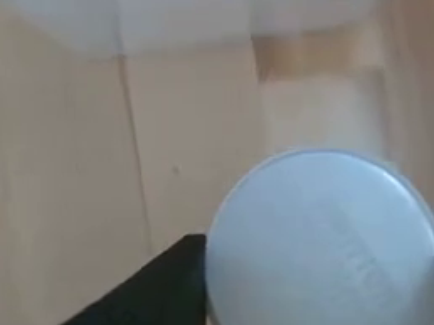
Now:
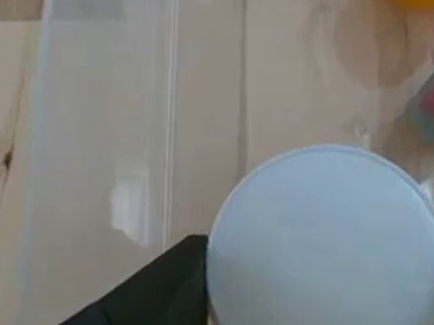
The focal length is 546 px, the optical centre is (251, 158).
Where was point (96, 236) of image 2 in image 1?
out of view
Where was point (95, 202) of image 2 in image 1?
out of view
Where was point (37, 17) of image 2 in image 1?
out of view
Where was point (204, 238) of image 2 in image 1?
on the gripper
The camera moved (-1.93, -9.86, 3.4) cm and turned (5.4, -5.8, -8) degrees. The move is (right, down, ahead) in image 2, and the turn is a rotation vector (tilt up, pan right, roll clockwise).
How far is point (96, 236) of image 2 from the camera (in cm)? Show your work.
In image 1: out of view, so can't triangulate
Depth ≈ 16.9 cm
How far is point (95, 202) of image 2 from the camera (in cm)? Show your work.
In image 1: out of view, so can't triangulate
Depth ≈ 17.1 cm
